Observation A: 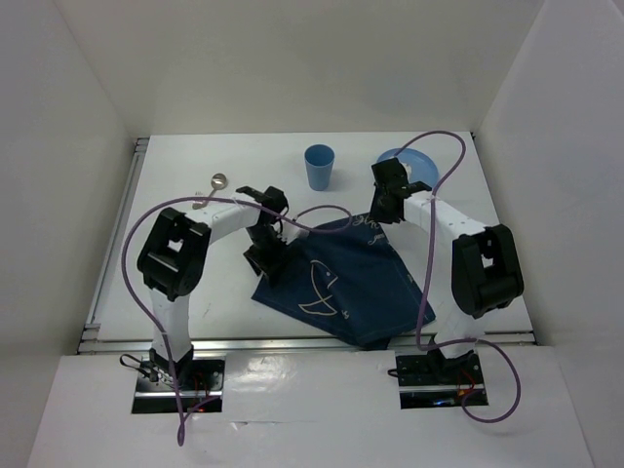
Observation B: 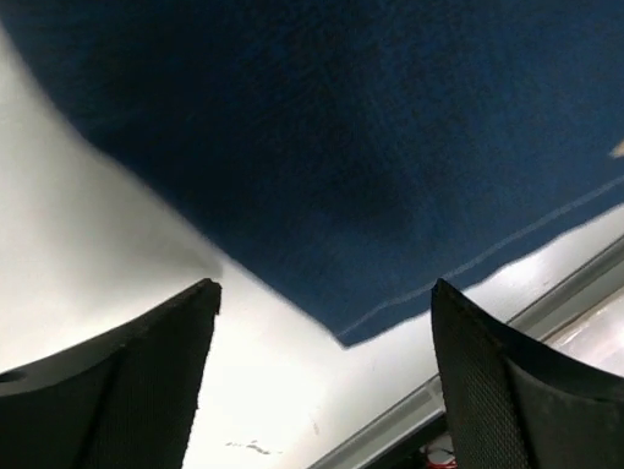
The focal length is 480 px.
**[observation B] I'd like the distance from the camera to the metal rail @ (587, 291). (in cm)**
25.0

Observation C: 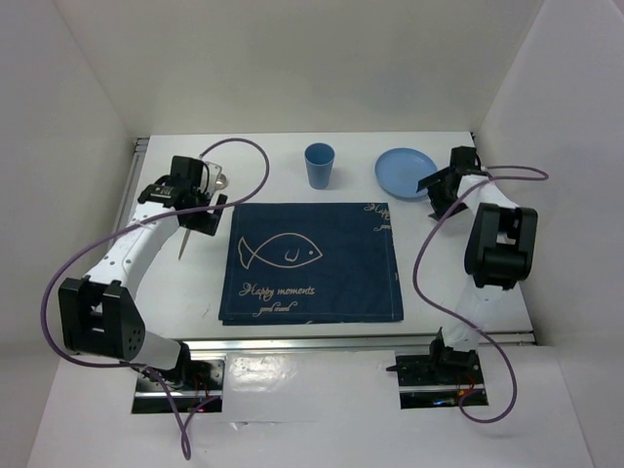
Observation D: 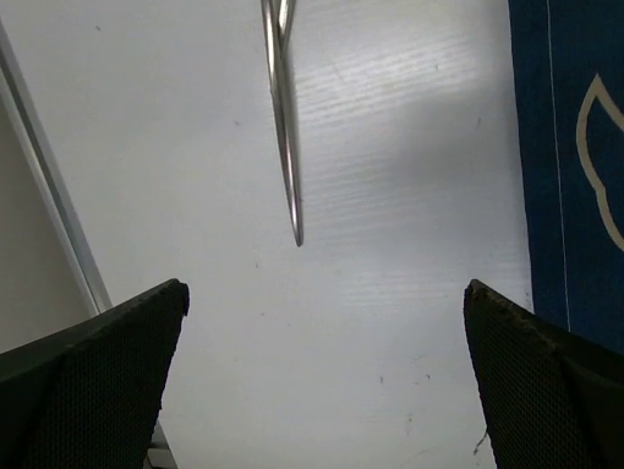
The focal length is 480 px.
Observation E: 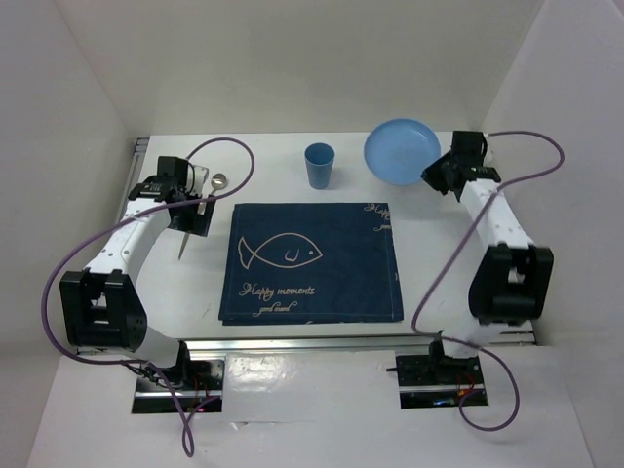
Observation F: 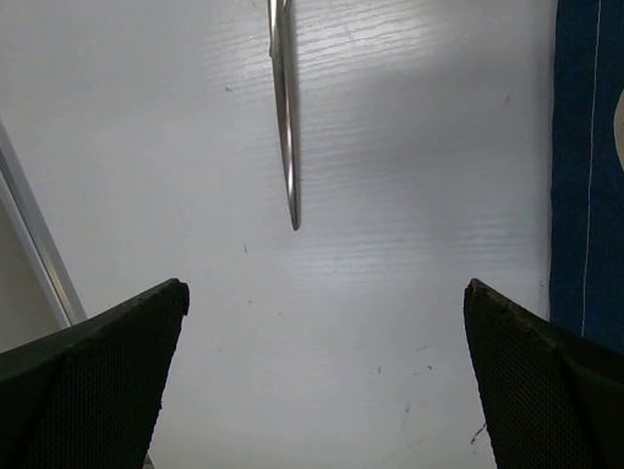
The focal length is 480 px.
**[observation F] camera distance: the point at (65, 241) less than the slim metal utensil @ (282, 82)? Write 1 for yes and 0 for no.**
0

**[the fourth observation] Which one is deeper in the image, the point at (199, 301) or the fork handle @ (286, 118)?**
point at (199, 301)

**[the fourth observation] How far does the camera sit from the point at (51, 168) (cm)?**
35.6

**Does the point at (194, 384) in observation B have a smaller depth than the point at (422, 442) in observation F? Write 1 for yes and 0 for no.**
1

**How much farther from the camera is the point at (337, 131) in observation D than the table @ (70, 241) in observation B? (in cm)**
15.3

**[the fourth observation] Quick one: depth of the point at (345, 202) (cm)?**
28.7

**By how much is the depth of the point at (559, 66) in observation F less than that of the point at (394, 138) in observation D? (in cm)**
6.0

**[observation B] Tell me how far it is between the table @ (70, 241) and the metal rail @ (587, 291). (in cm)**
24.7

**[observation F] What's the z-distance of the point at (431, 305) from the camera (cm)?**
27.5

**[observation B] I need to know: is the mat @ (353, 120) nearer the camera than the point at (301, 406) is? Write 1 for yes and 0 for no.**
1

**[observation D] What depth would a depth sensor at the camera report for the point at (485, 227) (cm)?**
26.3

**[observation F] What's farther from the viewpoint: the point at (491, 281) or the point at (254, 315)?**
point at (254, 315)

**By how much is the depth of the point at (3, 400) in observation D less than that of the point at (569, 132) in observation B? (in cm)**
7.2

